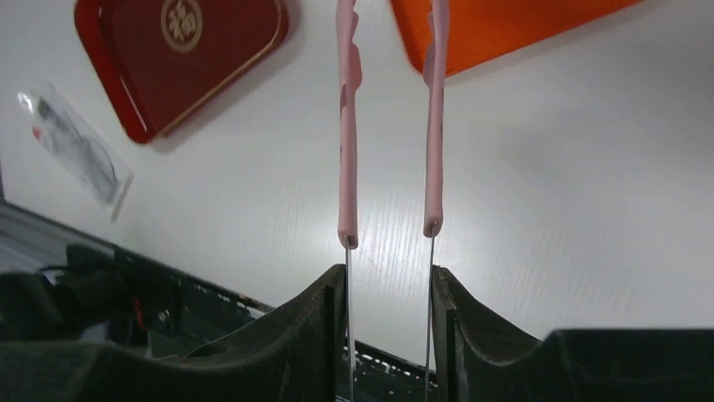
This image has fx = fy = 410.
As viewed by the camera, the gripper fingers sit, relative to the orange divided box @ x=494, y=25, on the left.
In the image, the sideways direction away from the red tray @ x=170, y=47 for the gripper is right.
